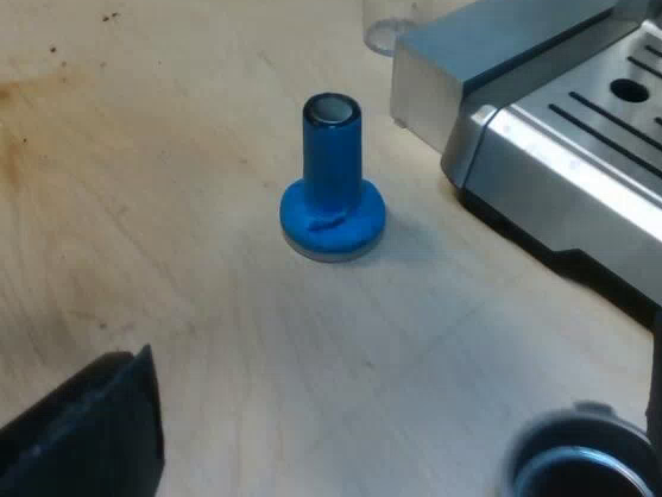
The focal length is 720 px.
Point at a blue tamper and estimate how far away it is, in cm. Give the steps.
Pixel: (332, 190)
Endpoints: (304, 103), (344, 259)
Apparent span = √((344 − 304)² + (259 − 103)²) = 161 px
Real span ≈ 7.4 cm
Depth = focal length × real span / apparent span = 720 × 7.4 / 161 = 33.1 cm
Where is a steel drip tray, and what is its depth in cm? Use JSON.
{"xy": [618, 152], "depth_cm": 31.7}
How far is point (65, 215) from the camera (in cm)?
34.6
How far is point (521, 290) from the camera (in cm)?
33.2
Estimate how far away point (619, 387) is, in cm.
30.0
